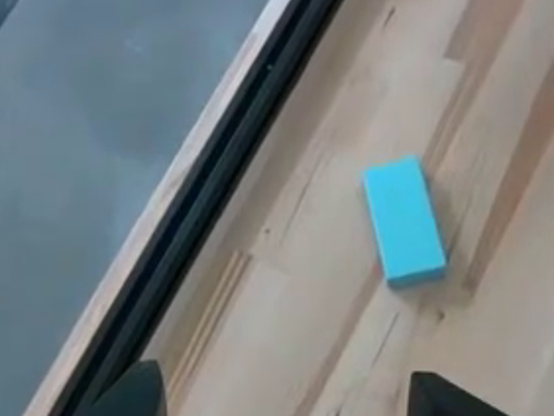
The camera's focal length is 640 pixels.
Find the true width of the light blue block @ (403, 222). 3.1 cm
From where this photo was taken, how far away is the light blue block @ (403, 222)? 30.7 cm
